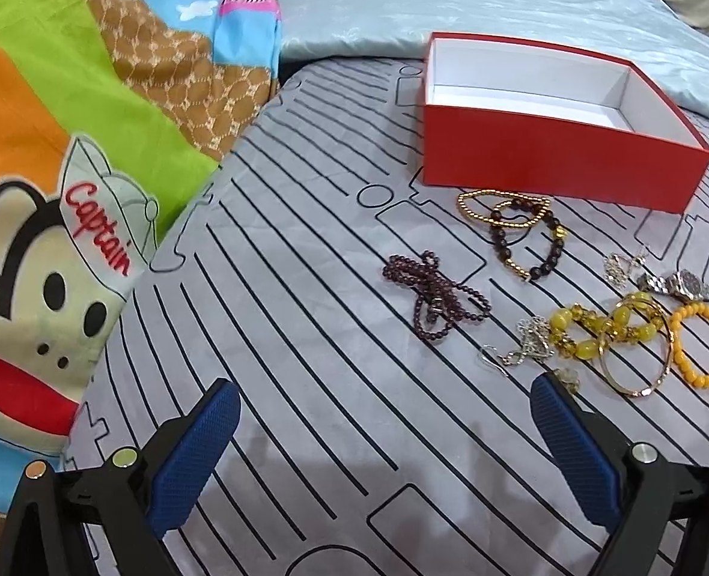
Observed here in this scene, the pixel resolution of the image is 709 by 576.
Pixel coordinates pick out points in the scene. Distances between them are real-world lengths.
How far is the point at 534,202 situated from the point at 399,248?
0.342ft

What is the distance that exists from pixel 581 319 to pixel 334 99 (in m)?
0.315

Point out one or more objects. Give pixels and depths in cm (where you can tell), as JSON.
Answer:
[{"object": "dark bead bracelet", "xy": [529, 239]}, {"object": "empty red box", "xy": [557, 163], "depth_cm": 21.5}, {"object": "orange bead bracelet", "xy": [702, 347]}, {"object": "cartoon monkey blanket", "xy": [21, 181]}, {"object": "gold bangle", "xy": [637, 353]}, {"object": "purple bead strand", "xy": [433, 295]}]

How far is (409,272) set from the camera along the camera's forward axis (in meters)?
0.215

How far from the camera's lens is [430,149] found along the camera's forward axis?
0.771 feet

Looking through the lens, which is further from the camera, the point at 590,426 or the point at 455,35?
the point at 455,35

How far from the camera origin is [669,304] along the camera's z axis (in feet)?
0.580

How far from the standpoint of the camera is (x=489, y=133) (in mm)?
213

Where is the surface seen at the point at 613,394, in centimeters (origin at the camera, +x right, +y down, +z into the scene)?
(13.7, 5.9, 15.7)

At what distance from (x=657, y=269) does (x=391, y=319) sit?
190 mm

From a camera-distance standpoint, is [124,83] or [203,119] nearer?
[124,83]

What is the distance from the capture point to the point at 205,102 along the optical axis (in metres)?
0.394

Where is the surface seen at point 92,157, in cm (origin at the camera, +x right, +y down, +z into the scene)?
(-19.6, -9.2, 21.1)

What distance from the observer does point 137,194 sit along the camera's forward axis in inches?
9.93

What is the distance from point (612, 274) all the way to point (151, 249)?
0.353 metres

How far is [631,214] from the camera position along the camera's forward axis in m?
0.219

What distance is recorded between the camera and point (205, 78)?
381mm

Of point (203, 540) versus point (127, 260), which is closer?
point (203, 540)
